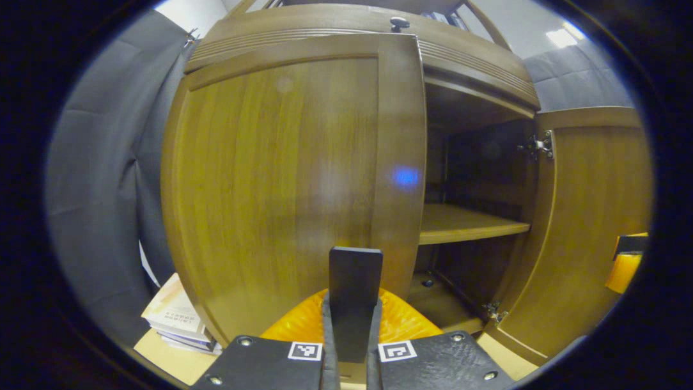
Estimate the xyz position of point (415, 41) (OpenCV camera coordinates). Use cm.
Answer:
(6.7, -17.0, 13.6)

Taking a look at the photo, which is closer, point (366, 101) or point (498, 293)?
point (366, 101)

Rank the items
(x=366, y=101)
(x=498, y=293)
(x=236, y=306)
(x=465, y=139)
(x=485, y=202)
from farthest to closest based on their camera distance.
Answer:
(x=465, y=139), (x=485, y=202), (x=498, y=293), (x=236, y=306), (x=366, y=101)

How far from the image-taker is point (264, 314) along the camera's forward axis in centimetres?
19.1

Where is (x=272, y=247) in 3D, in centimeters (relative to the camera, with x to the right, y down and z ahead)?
(-7.0, 5.6, 17.7)

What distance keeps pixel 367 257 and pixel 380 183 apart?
6.6cm

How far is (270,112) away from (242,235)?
13.6 centimetres

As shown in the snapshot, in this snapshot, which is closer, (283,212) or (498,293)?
(283,212)

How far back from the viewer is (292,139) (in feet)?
0.53

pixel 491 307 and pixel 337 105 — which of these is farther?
pixel 491 307

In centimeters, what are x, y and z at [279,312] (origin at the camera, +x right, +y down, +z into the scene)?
(-7.7, 15.3, 18.7)

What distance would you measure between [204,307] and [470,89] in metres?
0.56

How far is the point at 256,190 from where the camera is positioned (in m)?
0.17

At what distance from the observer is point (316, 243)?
0.17 meters

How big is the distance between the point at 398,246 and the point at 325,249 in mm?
62

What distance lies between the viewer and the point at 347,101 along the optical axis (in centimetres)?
15.4

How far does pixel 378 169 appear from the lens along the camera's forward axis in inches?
6.12

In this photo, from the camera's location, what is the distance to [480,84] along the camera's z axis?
0.22m

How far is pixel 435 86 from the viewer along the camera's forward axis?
236 millimetres

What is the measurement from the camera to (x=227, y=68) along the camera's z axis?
0.537 ft

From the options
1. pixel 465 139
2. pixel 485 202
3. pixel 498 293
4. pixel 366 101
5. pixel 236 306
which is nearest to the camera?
pixel 366 101

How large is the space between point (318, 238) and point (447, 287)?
1.924ft

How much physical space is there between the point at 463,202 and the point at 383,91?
50.5 cm
